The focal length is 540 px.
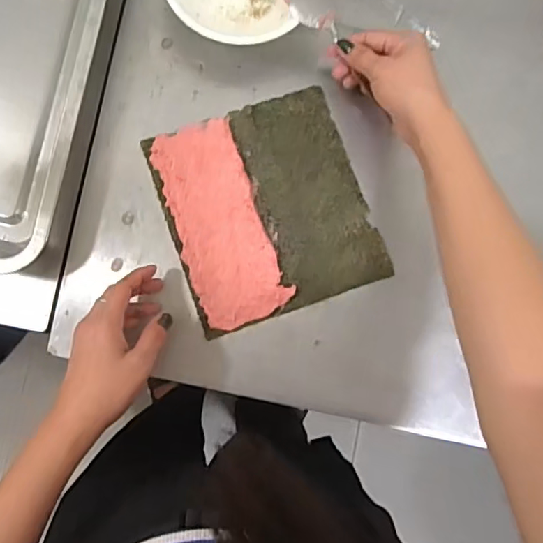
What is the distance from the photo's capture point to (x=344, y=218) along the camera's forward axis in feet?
1.691

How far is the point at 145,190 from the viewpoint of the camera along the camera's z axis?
0.497m

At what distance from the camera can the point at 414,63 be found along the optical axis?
439 mm

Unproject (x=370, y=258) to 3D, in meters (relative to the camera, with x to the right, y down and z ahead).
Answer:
(0.088, -0.013, 0.511)

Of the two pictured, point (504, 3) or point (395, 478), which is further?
point (395, 478)

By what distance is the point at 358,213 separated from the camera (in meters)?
0.517

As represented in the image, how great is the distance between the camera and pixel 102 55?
19.88 inches

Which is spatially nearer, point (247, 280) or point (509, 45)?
point (247, 280)

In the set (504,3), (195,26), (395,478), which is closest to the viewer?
(195,26)

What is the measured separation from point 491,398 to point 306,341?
0.197m

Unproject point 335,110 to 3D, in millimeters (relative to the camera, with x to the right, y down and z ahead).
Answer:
(59, -155, 522)

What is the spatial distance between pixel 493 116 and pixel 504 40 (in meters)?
0.075

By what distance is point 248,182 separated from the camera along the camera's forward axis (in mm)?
499

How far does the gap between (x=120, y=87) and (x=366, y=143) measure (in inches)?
9.57

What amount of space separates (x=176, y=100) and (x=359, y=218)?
0.679ft

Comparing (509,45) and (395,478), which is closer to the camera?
(509,45)

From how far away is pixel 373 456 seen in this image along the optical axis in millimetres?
1267

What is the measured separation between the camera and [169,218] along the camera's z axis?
19.49 inches

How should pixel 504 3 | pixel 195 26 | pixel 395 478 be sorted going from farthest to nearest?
1. pixel 395 478
2. pixel 504 3
3. pixel 195 26

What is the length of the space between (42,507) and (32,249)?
0.675 ft

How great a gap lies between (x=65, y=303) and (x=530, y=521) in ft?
1.257

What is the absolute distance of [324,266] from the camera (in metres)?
0.509

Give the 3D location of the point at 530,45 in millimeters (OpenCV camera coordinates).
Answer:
(245, -218, 544)
